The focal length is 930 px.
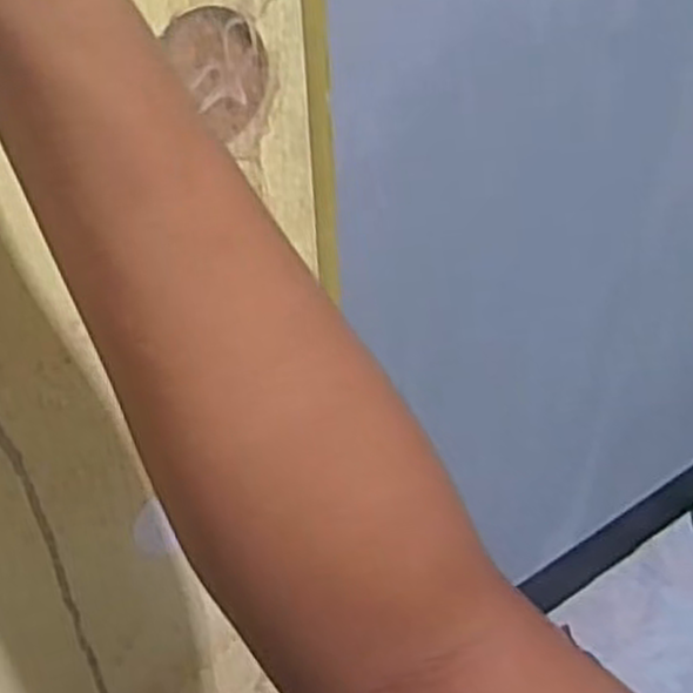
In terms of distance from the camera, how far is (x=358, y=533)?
0.951ft

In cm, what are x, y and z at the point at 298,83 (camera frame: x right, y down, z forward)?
(-2.1, -11.9, 42.2)

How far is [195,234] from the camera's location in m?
0.253

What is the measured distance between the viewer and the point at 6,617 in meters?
0.457

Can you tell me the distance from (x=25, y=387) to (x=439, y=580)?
20.5cm

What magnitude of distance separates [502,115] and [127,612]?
0.468 metres

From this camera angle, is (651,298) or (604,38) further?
(651,298)

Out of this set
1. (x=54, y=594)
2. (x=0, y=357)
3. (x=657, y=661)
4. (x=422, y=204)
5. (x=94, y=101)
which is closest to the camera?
(x=94, y=101)

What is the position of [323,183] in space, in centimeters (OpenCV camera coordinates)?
(-1.1, -7.9, 45.5)

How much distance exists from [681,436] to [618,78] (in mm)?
708

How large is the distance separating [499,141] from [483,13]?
120mm

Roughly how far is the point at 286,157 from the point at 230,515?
0.206 metres

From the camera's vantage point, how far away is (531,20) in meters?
0.703

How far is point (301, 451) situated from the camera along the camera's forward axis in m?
0.278

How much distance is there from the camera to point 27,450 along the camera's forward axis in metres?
0.420

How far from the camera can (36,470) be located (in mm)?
428

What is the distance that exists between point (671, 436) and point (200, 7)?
112.4 cm

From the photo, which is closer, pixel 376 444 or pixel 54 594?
pixel 376 444

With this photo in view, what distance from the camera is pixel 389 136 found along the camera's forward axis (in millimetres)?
674

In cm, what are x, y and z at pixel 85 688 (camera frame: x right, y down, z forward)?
(-14.4, 18.8, 51.3)

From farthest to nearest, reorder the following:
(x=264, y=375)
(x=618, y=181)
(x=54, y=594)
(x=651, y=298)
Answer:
(x=651, y=298)
(x=618, y=181)
(x=54, y=594)
(x=264, y=375)

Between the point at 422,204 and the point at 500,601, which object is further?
the point at 422,204

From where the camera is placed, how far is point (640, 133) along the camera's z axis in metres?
0.874
